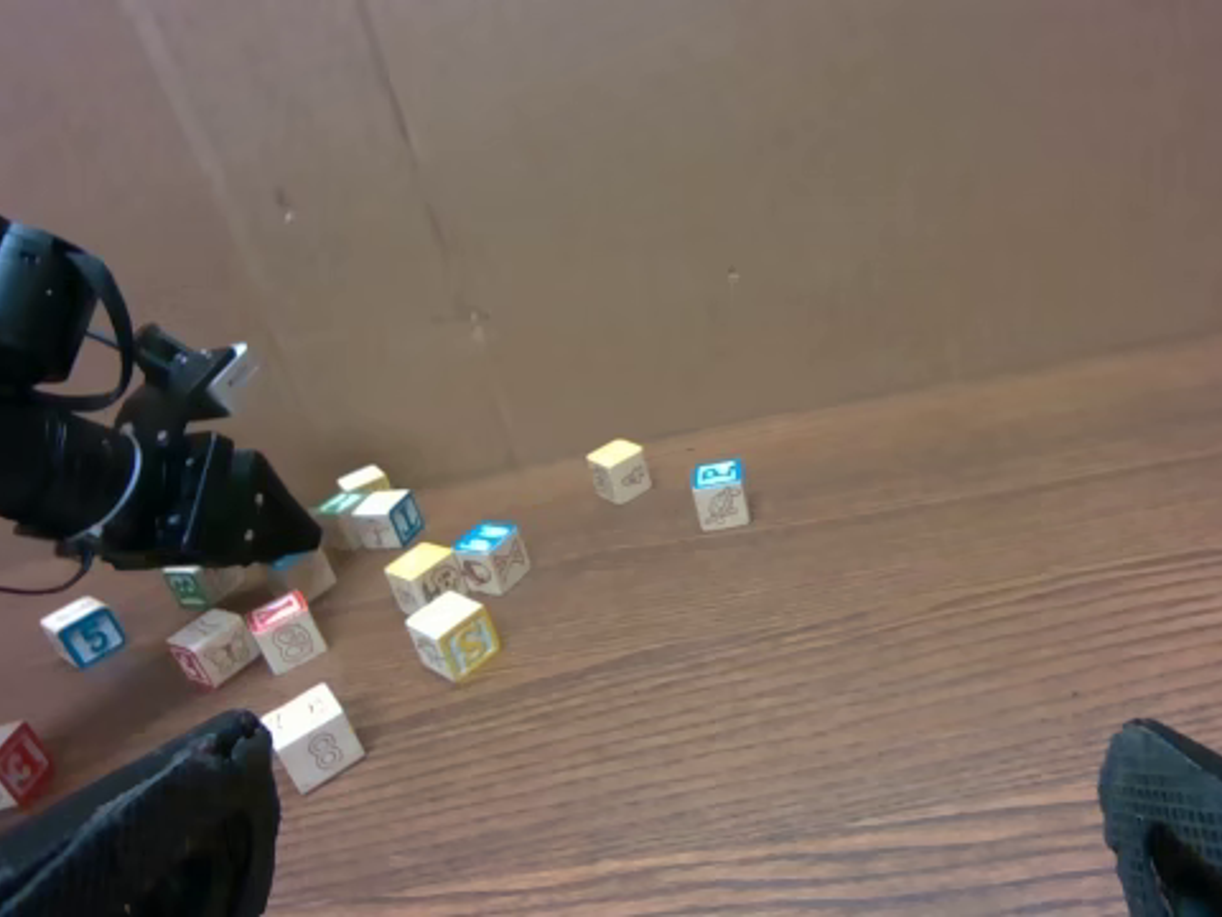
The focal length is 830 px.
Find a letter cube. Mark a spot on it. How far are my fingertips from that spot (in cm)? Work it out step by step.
Where the fingertips would meet: pixel (706, 759), depth ≈ 9.5 cm
Letter cube: pixel (215, 648), depth ≈ 44.8 cm
Ahead = object depth − fingertip depth = 44.8 − 9.5 = 35.3 cm
Right of the fingertips ≈ -26.9 cm
Down from the fingertips ≈ 7.1 cm
Straight-line distance = √(ahead² + right² + down²) = √(35.3² + (-26.9)² + 7.1²) = 44.9 cm
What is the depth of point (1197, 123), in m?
0.536
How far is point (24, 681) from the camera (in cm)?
50.8
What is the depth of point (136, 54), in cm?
51.9
